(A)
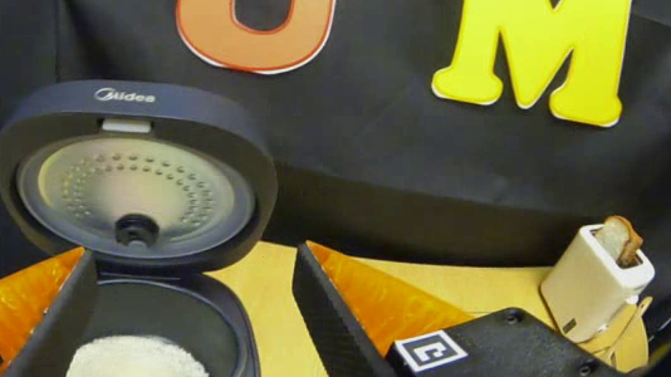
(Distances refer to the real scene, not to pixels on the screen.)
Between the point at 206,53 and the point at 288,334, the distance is 51cm.
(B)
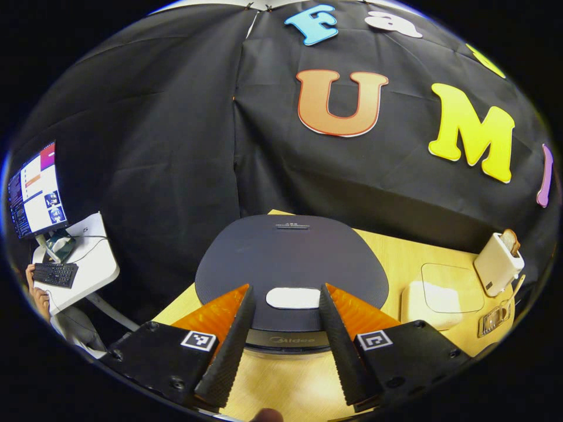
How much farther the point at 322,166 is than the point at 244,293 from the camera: 44cm.
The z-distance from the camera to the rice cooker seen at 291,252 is 20cm.
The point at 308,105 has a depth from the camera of 54cm.
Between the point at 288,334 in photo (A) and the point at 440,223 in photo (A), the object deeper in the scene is the point at 440,223 in photo (A).
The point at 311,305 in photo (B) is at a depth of 13cm.
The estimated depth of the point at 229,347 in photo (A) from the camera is 35cm.
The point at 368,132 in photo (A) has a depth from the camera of 59cm.
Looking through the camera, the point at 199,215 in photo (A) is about 34cm away.
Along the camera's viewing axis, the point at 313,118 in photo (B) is 54cm out.
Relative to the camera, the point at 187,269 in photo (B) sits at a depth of 85cm.
